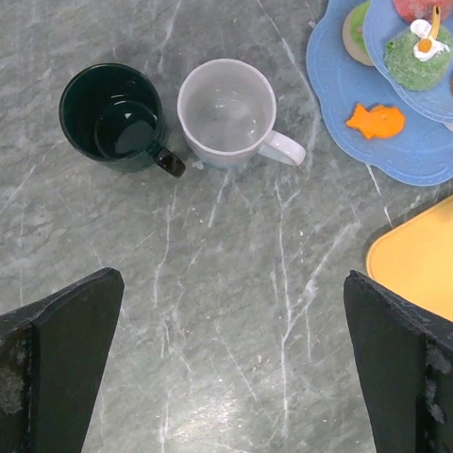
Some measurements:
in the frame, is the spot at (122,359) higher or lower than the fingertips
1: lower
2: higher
1
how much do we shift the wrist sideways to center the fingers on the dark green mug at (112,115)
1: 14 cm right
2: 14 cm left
2
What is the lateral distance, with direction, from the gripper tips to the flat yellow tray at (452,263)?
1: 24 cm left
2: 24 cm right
2
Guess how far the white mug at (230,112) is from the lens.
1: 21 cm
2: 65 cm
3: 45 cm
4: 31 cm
3
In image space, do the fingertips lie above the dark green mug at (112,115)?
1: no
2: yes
1
